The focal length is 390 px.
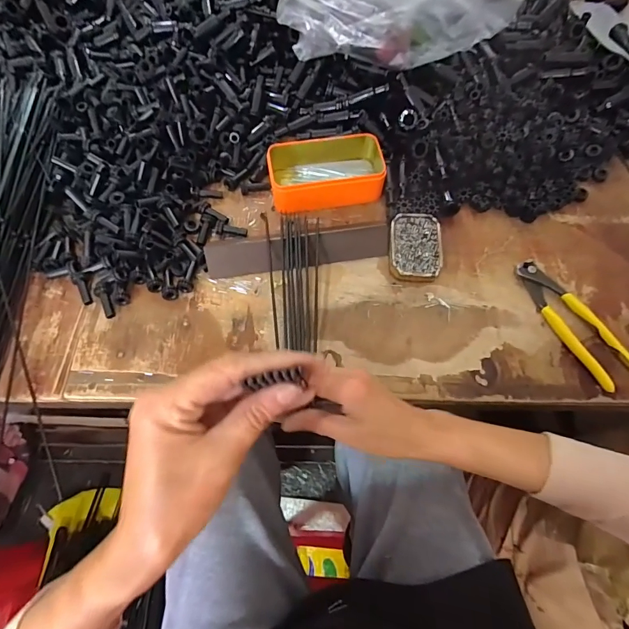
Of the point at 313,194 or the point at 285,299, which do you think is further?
the point at 313,194

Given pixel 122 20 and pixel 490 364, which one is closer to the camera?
pixel 490 364

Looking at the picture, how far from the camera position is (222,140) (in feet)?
1.735

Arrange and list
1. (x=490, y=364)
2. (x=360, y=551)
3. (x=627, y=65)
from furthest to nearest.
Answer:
(x=627, y=65)
(x=360, y=551)
(x=490, y=364)

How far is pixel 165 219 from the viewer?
0.481m

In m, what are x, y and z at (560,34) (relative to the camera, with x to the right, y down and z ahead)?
(0.373, -0.425, 0.579)

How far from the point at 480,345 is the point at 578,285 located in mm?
151

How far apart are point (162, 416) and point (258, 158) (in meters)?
0.418

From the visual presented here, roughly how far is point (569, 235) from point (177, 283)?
0.485 metres

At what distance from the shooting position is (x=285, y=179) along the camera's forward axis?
1.739ft

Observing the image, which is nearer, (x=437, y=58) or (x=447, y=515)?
(x=447, y=515)

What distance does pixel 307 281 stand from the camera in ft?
1.480

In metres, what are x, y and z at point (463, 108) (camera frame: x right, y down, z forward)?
(0.198, -0.274, 0.512)

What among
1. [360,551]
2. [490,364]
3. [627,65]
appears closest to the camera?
[490,364]

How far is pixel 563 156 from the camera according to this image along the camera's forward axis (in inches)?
20.18

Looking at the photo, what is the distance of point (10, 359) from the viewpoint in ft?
1.400

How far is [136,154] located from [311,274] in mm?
273

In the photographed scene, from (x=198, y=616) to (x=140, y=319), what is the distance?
32.1 cm

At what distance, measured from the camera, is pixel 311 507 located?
3.361 ft

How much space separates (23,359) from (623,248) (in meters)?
0.704

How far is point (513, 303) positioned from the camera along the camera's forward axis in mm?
455

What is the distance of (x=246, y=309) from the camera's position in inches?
18.05

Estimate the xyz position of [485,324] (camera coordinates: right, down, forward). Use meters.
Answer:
(0.195, 0.011, 0.445)
